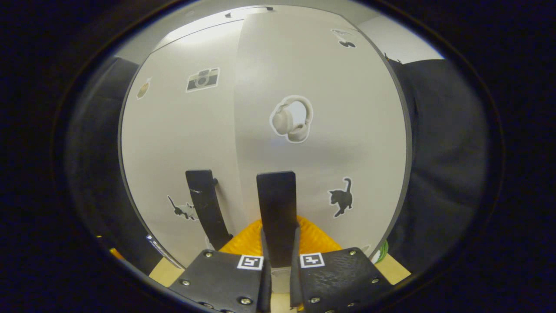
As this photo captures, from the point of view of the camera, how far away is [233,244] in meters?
0.08

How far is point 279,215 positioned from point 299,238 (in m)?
0.03

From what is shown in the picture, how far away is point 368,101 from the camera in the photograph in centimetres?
12.2

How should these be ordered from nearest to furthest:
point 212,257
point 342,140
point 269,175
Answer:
point 212,257 < point 269,175 < point 342,140

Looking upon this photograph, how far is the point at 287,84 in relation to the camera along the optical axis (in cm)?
11.7

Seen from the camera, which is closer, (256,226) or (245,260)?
(245,260)

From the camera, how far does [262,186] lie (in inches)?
4.33

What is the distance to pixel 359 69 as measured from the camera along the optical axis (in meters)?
0.11

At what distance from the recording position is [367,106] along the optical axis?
123mm

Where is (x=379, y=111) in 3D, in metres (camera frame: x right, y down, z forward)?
(0.119, -0.064, 0.124)

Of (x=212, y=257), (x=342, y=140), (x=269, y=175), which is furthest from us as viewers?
(x=342, y=140)

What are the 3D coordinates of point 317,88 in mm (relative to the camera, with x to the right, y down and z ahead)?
(39, -80, 118)

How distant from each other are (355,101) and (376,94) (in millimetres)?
40

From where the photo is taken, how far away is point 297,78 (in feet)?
0.38

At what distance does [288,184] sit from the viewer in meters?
0.11

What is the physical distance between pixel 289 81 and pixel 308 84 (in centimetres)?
1.9

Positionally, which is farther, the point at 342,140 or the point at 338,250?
the point at 342,140

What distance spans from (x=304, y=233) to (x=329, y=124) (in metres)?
0.12

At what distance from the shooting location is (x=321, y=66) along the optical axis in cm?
11.3

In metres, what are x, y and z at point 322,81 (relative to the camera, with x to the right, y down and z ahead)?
(0.045, -0.090, 0.117)

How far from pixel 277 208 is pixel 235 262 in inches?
2.44

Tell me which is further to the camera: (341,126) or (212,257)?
(341,126)

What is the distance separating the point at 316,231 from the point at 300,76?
0.537 feet
